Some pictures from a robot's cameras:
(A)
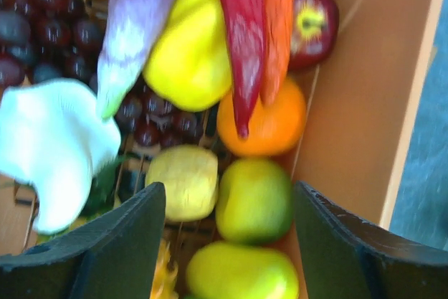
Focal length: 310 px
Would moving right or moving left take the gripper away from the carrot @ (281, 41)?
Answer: Left.
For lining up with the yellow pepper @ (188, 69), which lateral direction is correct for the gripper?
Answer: Left.
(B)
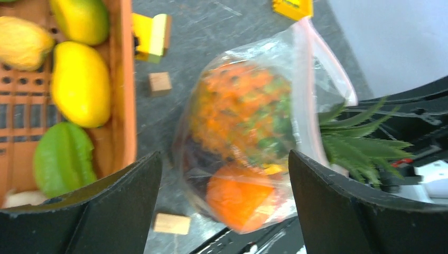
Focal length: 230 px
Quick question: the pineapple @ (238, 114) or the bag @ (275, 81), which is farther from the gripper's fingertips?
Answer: The bag.
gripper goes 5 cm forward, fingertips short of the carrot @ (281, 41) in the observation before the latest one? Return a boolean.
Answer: True
